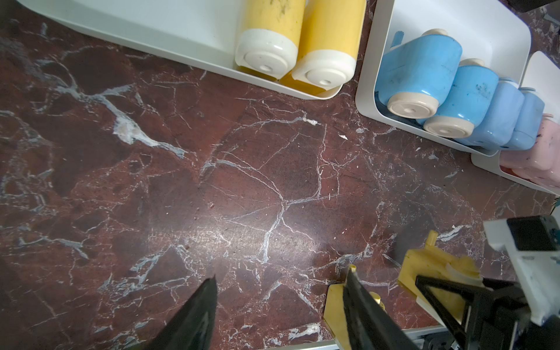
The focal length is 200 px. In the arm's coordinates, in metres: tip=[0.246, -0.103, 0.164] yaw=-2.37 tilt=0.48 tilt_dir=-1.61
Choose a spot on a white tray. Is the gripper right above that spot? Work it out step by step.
White tray: pixel (185, 31)
Going straight down, the gripper lands at: (235, 201)
Gap right in the image: about -0.042 m
Gap up in the image: about 0.168 m
Image right, in the arm's axes = (cos(yaw), sin(yaw)) = (cos(-2.37), sin(-2.37)) = (-0.717, -0.697)
Image up, in the arm's axes = (-sin(yaw), cos(yaw)) = (0.697, -0.717)
Move = gap right * image right + gap up * image up = -0.042 * (-0.717, -0.697) + 0.168 * (0.697, -0.717) = (0.147, -0.091) m
New position = tip + move = (0.246, -0.103) + (0.147, -0.091) = (0.393, -0.194) m
Length of the move = sqrt(0.147^2 + (-0.091)^2) = 0.173 m
Lined up (within 0.02 m)? 0.173 >= 0.02, so no
